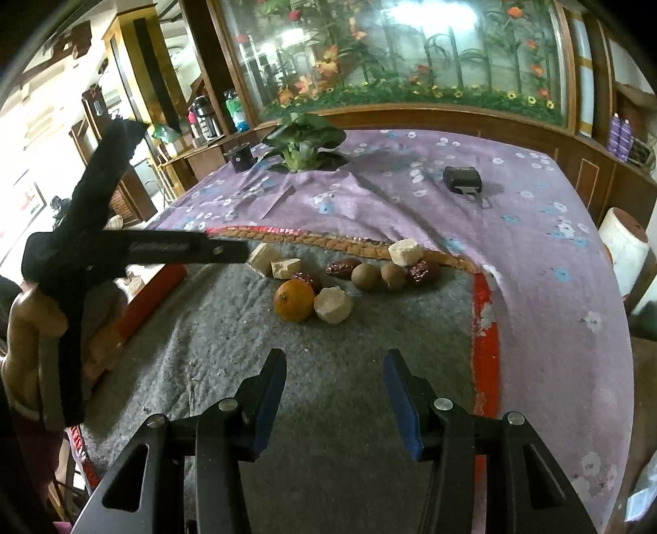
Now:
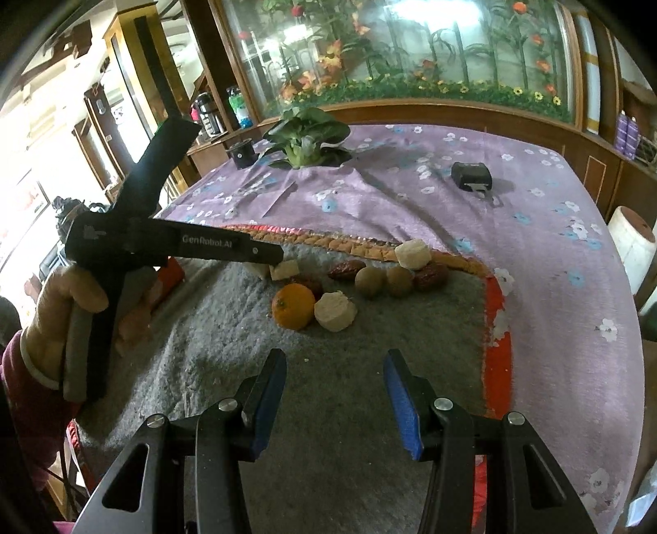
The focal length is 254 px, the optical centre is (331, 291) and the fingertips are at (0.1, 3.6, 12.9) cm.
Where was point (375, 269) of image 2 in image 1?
[370, 266]
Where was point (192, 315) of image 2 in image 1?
[195, 310]
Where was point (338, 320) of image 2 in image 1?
[336, 313]
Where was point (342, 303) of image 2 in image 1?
[340, 297]
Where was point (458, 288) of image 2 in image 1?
[448, 283]
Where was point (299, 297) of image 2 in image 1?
[299, 292]
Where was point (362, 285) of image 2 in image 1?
[358, 281]
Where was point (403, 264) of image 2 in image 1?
[396, 262]
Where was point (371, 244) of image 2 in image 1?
[366, 244]
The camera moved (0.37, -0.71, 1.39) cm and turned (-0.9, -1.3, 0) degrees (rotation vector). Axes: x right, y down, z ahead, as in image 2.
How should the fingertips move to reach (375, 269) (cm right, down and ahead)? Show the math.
Match in image 1: (370, 266)
Lens distortion: small
Without the rotation = (370, 266) rotated by (0.9, 1.3, 0) degrees = (376, 262)
Shift in y = 262 - 269 = -7 px, too small to triangulate
Estimated depth ≈ 18.7 cm
Right of the camera = (x - centre x) × depth / focal length = (375 - 331) × 18.7 / 254 = 3.2 cm
Down from the camera = (y - centre y) × depth / focal length = (269 - 291) × 18.7 / 254 = -1.6 cm
Offset = (right, down, depth) - fingertips = (3.2, -1.6, 18.7) - (0.1, 3.6, 12.9) = (3.1, -5.2, 5.8) cm
Between the fingers? no
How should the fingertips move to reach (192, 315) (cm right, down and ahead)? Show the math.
Match in image 1: (195, 310)
Lens distortion: too large to triangulate
Estimated depth ≈ 23.2 cm
Right of the camera ≈ -14.2 cm
Down from the camera ≈ 2.4 cm
Offset = (right, down, depth) - fingertips = (-14.2, 2.4, 23.2) - (0.1, 3.6, 12.9) = (-14.3, -1.2, 10.3) cm
Between the fingers? no
